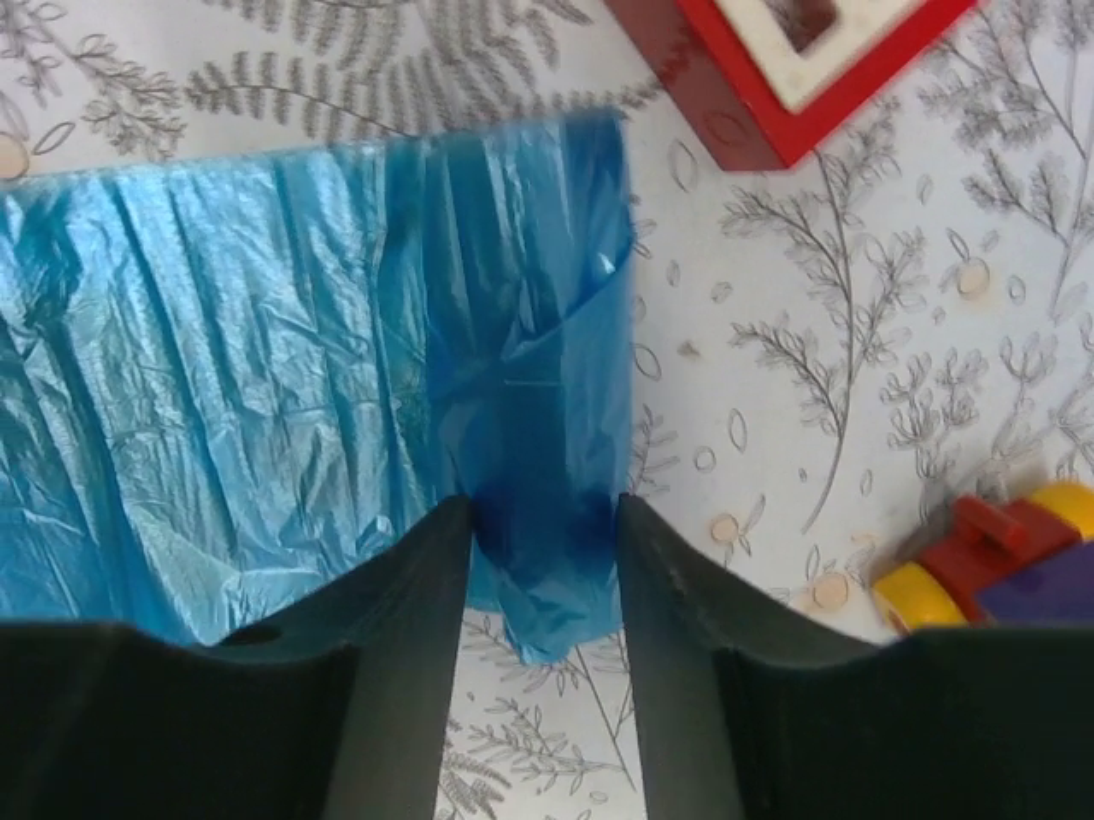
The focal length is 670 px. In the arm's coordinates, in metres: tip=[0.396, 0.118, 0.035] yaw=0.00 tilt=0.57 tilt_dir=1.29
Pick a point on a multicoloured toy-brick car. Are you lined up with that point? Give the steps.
Multicoloured toy-brick car: pixel (1012, 562)
Spot straight below the gripper: (541, 503)
Offset right in the image ≈ 0.119 m
Offset up in the image ≈ -0.023 m
Image right, in the arm's axes = (cos(yaw), sin(yaw)) = (cos(0.00), sin(0.00)) = (1.000, 0.000)
Image up, in the arm's axes = (-sin(yaw), cos(yaw)) = (0.000, 1.000)
Move = offset right × image right + offset up × image up = 0.119 × (1.000, 0.000) + (-0.023) × (0.000, 1.000) = (0.119, -0.023) m
Target = tip + move = (0.396, 0.118) + (0.119, -0.023) = (0.515, 0.095) m
Length of the move = √(0.119² + (-0.023)²) = 0.121 m
Lined up (within 0.02 m)? 0.121 ≥ 0.02, so no
